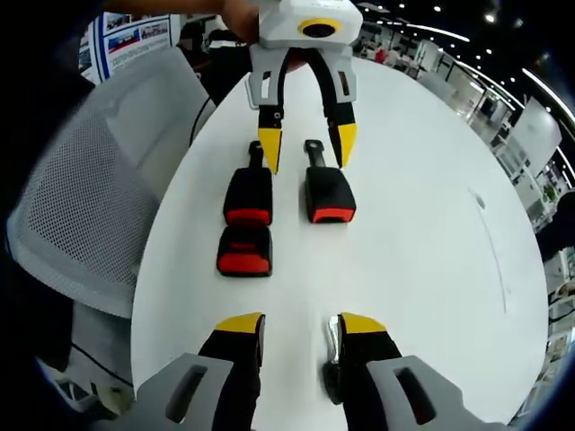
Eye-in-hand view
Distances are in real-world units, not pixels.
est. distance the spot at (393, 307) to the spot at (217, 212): 9 inches.
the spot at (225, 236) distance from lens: 7 inches.
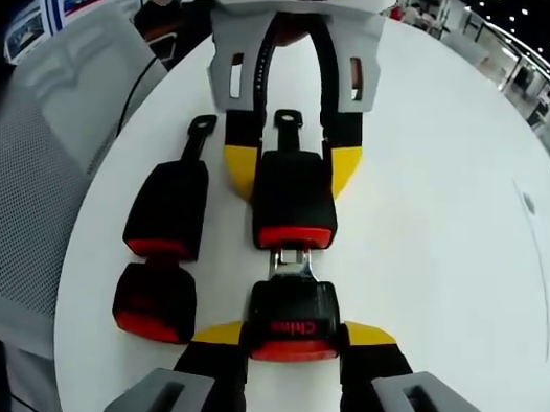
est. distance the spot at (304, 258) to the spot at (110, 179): 8 inches.
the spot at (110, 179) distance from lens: 7 inches.
